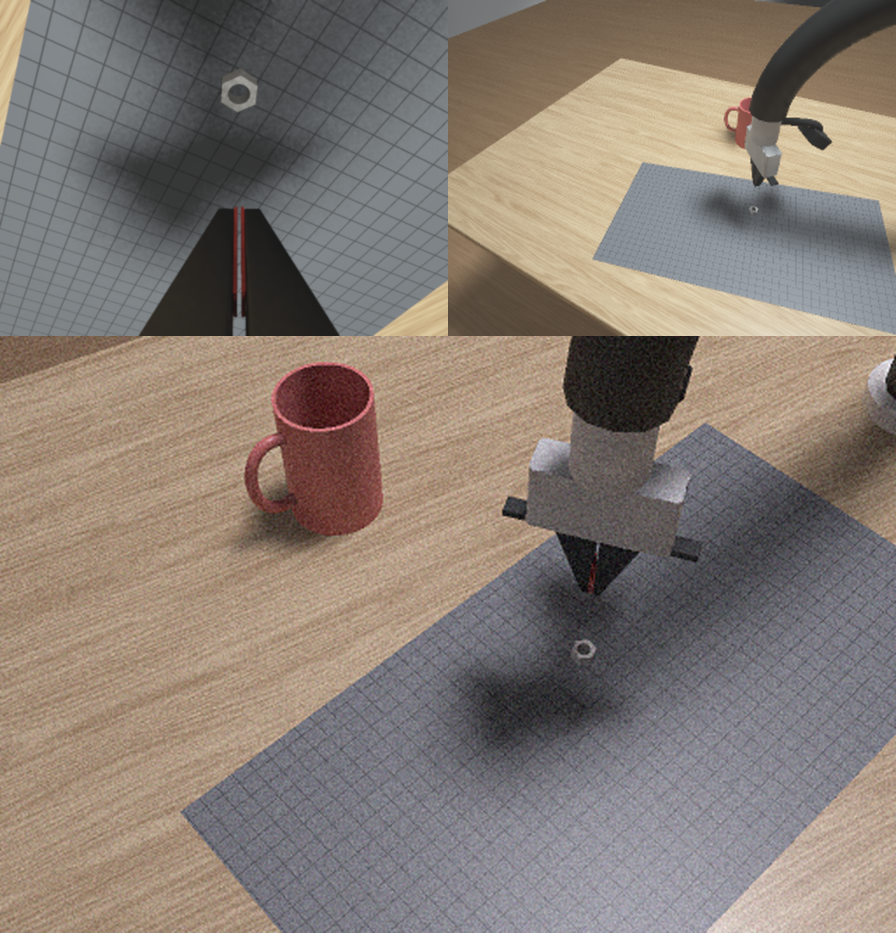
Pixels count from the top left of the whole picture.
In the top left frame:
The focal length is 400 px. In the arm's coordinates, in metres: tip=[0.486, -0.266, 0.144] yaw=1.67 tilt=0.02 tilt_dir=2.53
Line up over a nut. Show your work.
Nut: pixel (242, 99)
Where the gripper would land: (236, 95)
Offset right in the picture ~ 0.003 m
Offset up in the picture ~ 0.000 m
Picture right, in the arm's axes = (cos(yaw), sin(yaw)) = (cos(1.67), sin(1.67)) = (-0.099, 0.995)
Picture up, in the arm's axes = (-sin(yaw), cos(yaw)) = (-0.995, -0.099)
Move = offset right * picture right + offset up * picture up = 0.003 * (-0.099, 0.995) + 0.000 * (-0.995, -0.099) = (0.000, 0.003) m
Goal = tip + move = (0.486, -0.266) + (0.000, 0.003) = (0.486, -0.263) m
Distance to move = sqrt(0.000**2 + 0.003**2) = 0.003 m
Already lined up (within 0.02 m)? 0.003 < 0.02, so yes
